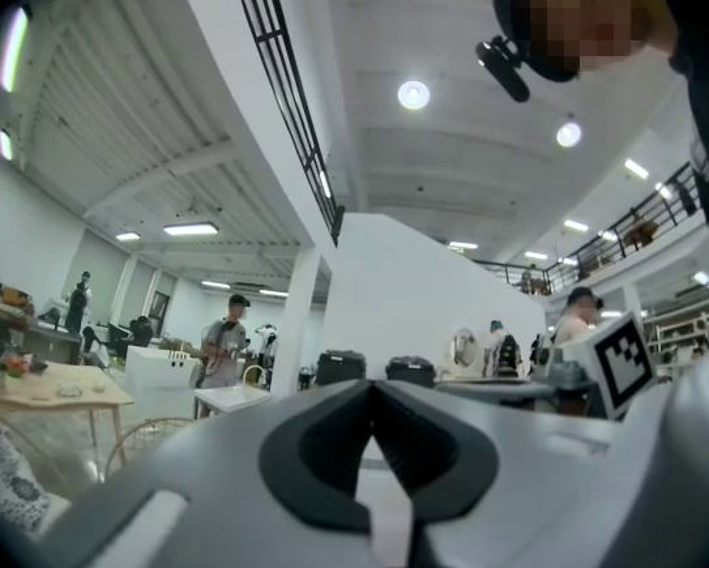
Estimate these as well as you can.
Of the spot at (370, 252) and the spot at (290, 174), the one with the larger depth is the spot at (370, 252).
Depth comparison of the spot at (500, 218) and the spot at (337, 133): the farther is the spot at (500, 218).
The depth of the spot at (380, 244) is 3.54 m.
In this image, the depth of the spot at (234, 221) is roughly 2.62 m.
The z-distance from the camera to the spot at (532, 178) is 4.01 m.
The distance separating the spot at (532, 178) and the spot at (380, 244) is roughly 5.21 m.
